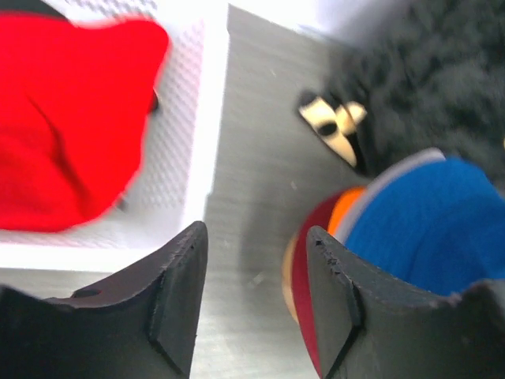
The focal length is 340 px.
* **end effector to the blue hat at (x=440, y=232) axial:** 2 in
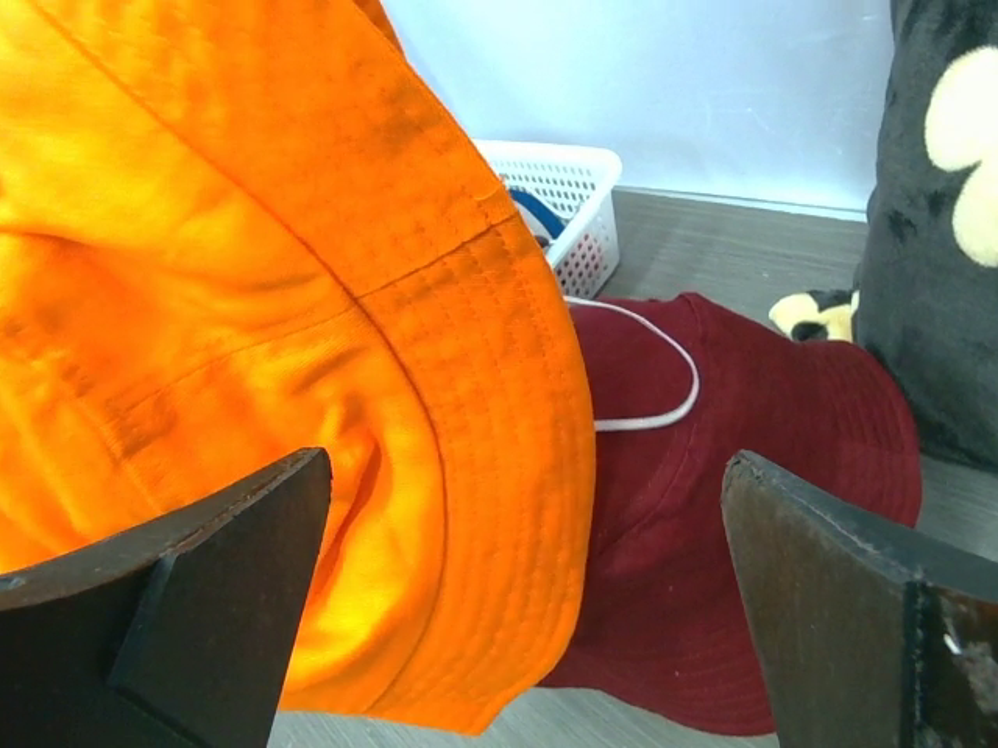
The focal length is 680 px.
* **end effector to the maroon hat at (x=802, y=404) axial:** 4 in
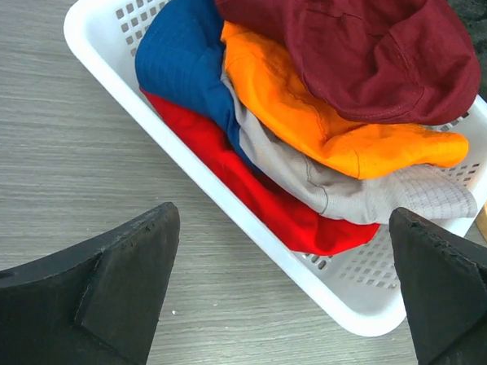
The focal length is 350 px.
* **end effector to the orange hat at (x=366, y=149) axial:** 4 in
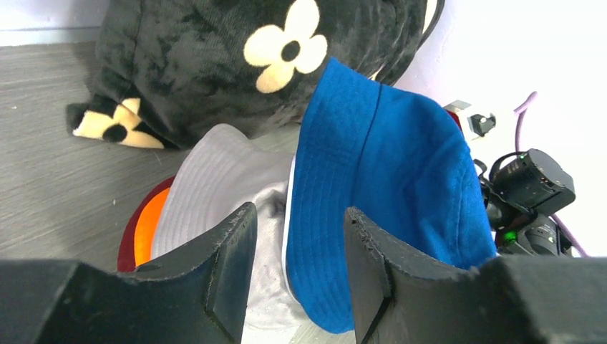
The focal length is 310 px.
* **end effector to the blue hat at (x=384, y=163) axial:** 3 in
